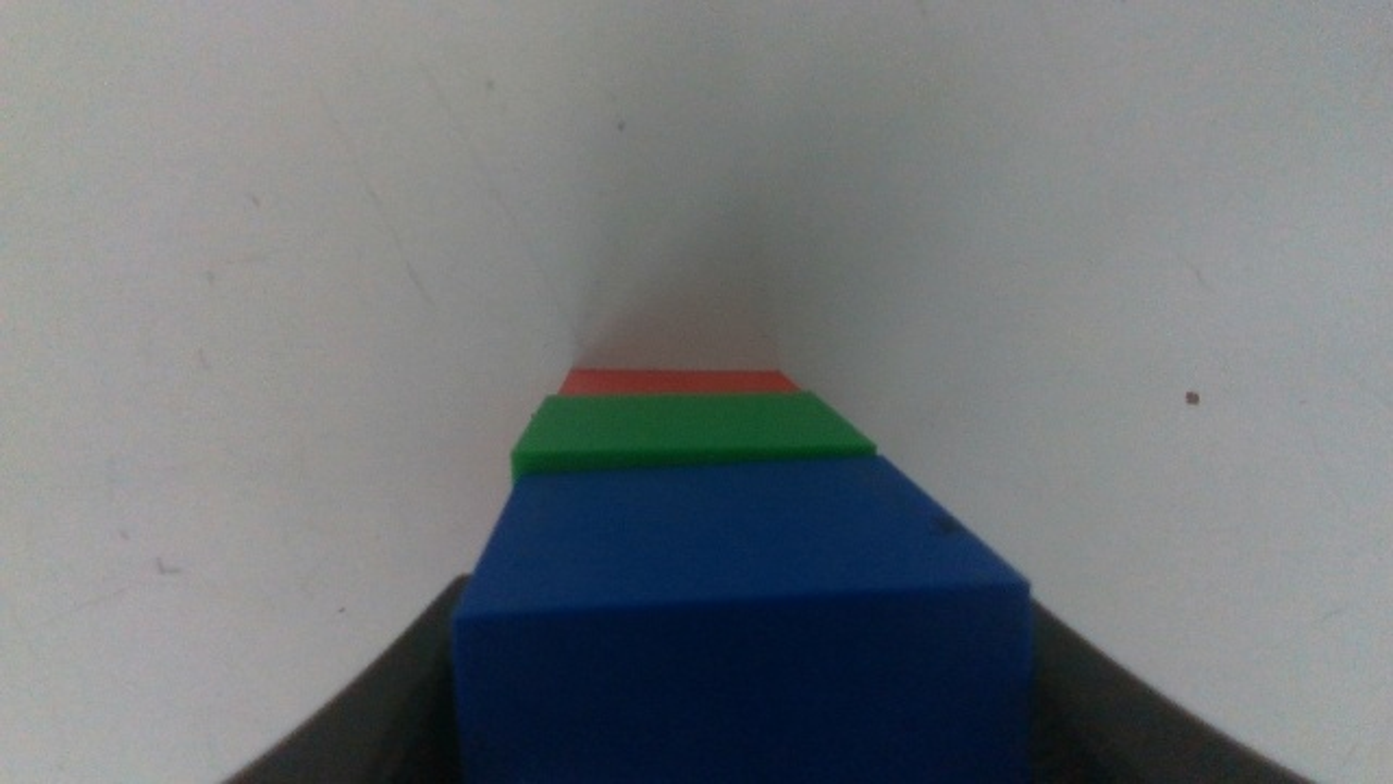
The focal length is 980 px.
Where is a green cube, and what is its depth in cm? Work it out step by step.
Location: (686, 432)
Opposite edges: (521, 438), (840, 417)
Apparent size = √((840 − 521)² + (438 − 417)²) = 320 px
Physical size ≈ 6.0 cm
Depth = focal length × physical size ÷ apparent size = 980 × 6.0 ÷ 320 = 18.4 cm
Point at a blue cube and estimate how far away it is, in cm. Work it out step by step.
Location: (741, 632)
Opposite edges: (453, 620), (1028, 620)
Apparent size = 1028 − 453 = 575 px
Physical size ≈ 5.7 cm
Depth = focal length × physical size ÷ apparent size = 980 × 5.7 ÷ 575 = 9.7 cm
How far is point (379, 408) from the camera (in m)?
0.228
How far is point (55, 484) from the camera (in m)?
0.226
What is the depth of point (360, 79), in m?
0.218
